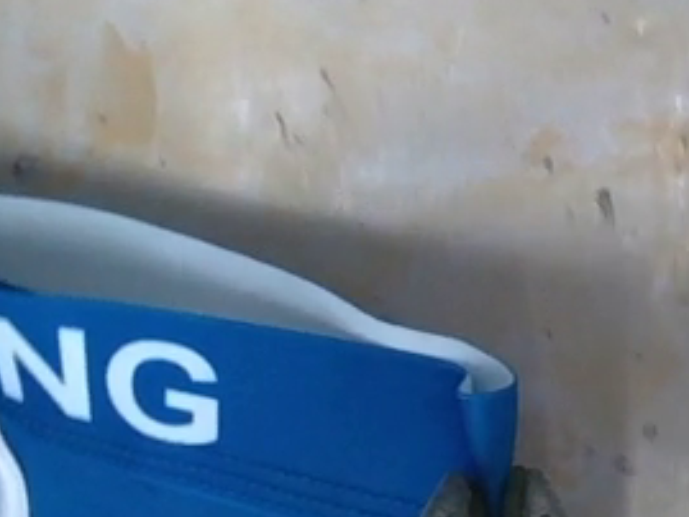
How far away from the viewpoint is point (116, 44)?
20.4cm

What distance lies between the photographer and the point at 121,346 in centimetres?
18.6

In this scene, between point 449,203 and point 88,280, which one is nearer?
point 449,203

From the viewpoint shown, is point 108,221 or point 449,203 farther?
point 108,221

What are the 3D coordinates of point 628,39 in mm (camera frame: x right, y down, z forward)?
(42, -32, 161)

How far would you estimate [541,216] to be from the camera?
17.2 centimetres

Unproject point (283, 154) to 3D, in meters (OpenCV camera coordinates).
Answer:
(-0.009, -0.017, 0.193)

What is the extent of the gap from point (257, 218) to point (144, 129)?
0.086ft

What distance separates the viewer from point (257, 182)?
19.6 cm

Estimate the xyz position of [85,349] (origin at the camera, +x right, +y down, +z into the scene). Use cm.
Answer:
(-4.1, 1.5, 19.0)

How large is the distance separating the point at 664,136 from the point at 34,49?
11.6cm

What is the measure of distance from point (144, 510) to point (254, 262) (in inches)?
2.09

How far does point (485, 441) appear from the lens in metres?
0.153

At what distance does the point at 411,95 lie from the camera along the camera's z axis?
17.9 centimetres

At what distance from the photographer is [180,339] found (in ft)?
0.594

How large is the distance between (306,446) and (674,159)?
75 mm

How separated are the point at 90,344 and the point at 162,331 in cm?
1.5

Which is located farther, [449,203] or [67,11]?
[67,11]

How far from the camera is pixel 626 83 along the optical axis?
162 millimetres

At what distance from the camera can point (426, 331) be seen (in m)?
0.186
